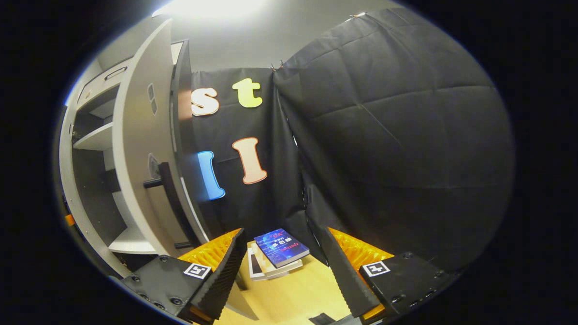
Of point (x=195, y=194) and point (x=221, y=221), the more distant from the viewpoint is point (x=221, y=221).
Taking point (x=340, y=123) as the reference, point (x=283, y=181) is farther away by 37cm.
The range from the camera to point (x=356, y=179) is 68cm.
